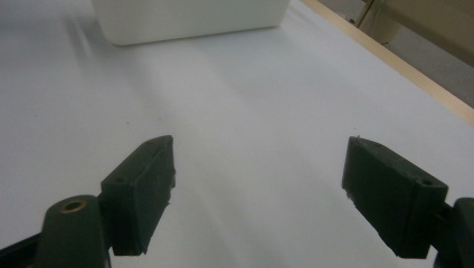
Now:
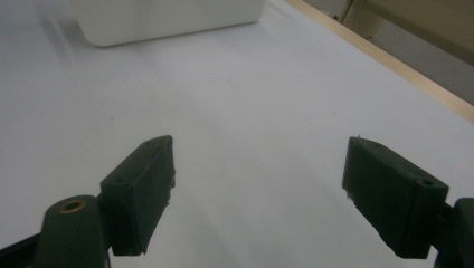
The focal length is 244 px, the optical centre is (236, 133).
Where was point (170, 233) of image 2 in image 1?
[185, 248]
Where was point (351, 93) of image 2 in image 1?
[373, 105]
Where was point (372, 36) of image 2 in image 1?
[388, 42]
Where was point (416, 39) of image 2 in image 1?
[434, 47]
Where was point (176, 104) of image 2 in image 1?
[193, 109]
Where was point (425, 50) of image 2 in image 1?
[443, 59]
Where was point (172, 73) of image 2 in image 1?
[190, 76]
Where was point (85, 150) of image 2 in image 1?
[101, 153]
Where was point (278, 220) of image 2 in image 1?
[297, 239]
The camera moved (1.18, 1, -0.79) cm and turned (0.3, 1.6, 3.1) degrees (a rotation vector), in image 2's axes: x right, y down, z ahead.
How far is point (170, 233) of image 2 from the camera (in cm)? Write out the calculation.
In image 1: (185, 248)
Lens distortion: small
With the camera's turn undone = (185, 248) rotated by (-0.3, -1.6, -3.1) degrees = (184, 253)
Parallax in y = 253 - 233 = 20 px
Pixels from centre = 253 - 133 = 120 px
Depth = (focal length * move down - pixels from centre * move ahead) / parallax = (244 * 1 - 120 * (-0.79)) / 20 = (244 - (-94.8)) / 20 = 338.8 / 20 = 16.9 cm
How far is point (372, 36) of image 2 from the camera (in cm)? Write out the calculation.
In image 1: (388, 42)
Lens distortion: small
With the camera's turn undone = (388, 42) rotated by (-0.3, -1.6, -3.1) degrees = (373, 37)
Parallax in x = 373 - 372 = 1 px, too small to triangulate
Estimated depth ≈ 207.5 cm
